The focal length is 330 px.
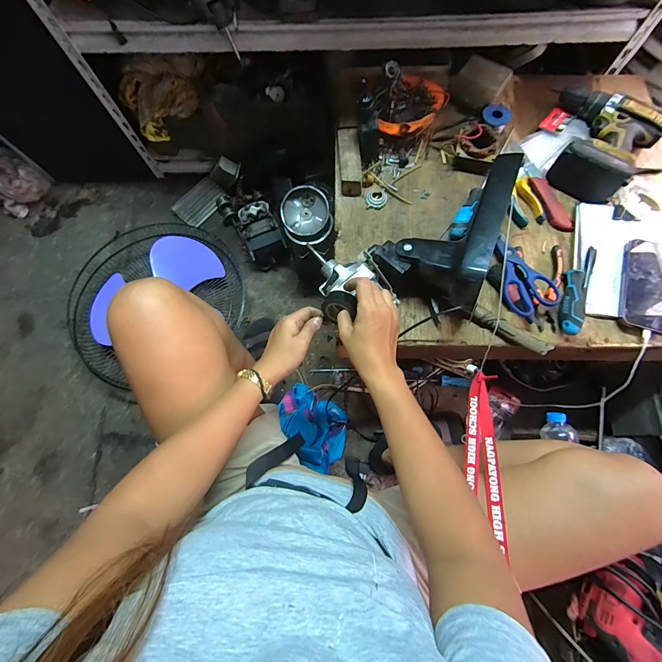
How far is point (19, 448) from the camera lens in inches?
32.06

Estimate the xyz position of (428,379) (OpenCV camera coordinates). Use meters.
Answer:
(0.253, 0.125, 0.842)

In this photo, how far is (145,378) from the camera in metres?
0.41

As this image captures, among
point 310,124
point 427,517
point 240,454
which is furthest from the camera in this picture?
point 310,124

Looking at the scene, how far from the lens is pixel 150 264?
34.95 inches

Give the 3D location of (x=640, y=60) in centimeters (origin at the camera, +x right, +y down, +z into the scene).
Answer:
(68.6, -60.0, 72.2)

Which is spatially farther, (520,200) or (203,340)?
(520,200)

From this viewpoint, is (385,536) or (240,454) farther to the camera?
(240,454)

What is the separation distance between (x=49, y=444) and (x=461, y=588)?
0.97 metres

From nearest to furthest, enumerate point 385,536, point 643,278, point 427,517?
point 427,517 → point 385,536 → point 643,278

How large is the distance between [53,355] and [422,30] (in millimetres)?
1169

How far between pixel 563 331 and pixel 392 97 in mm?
518

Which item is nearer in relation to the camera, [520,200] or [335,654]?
[335,654]

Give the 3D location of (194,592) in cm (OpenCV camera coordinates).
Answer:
(-8.9, 17.1, 21.3)

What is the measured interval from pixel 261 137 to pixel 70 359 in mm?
780

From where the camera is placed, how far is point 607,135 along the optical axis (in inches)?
23.80

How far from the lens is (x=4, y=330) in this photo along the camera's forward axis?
90.0 centimetres

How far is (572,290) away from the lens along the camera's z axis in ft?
1.76

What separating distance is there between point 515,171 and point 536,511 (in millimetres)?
477

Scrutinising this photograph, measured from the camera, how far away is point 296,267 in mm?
959

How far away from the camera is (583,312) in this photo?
0.53m

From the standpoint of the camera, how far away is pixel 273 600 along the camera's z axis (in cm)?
21.9

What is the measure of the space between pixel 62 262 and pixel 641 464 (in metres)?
1.36
